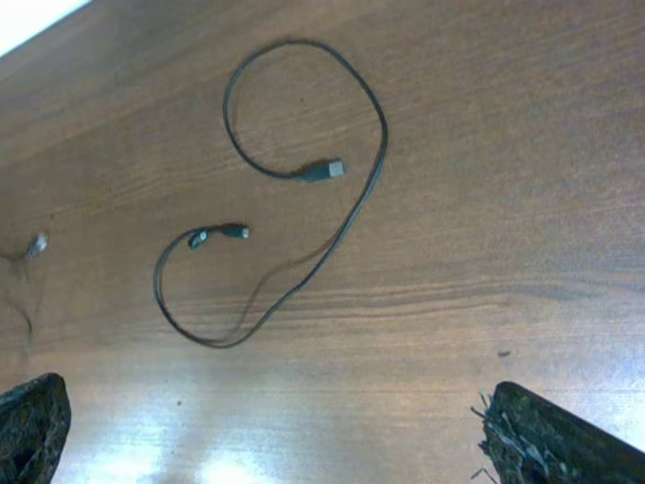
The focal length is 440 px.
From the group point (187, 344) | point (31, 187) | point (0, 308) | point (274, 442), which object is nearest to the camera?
point (274, 442)

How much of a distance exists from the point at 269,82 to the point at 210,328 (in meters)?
0.272

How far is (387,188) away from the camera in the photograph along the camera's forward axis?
40.1cm

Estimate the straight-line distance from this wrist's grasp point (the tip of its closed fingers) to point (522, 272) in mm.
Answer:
324

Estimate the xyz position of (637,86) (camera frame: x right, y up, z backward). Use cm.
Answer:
(22.7, 11.2, -33.4)

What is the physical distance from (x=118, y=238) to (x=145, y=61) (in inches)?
8.39

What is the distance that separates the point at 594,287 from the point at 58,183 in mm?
604

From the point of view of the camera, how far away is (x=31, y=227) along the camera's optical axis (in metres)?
0.575

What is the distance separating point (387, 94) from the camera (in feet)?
1.295

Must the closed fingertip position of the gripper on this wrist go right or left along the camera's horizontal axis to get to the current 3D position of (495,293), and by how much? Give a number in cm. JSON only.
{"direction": "right", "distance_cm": 15.2}

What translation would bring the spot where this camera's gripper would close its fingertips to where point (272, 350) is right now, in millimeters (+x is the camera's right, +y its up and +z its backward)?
(-45, -79, -361)

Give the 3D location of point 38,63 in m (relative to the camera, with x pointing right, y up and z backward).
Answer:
(-0.380, 0.239, -0.546)

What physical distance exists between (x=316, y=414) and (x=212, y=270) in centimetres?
18.6

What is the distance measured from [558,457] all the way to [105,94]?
0.571 metres

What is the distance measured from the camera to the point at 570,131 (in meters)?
0.350

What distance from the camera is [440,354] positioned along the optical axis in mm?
397

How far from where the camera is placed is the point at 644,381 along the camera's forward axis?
0.347 m

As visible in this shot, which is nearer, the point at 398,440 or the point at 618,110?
the point at 618,110

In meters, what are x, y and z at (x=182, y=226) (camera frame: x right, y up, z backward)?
(-0.160, 0.018, -0.484)

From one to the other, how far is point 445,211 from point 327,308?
0.143 metres

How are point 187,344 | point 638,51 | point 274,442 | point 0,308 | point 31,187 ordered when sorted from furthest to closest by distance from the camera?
point 0,308 > point 31,187 > point 187,344 > point 274,442 > point 638,51

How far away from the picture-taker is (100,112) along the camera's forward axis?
0.514 meters

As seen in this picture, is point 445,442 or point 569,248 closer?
point 569,248

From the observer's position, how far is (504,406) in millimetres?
93

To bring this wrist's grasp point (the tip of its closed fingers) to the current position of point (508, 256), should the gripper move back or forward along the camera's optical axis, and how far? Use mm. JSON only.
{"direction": "forward", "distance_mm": 278}

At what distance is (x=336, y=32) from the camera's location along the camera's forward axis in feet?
1.333

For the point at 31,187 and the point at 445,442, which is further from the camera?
the point at 31,187
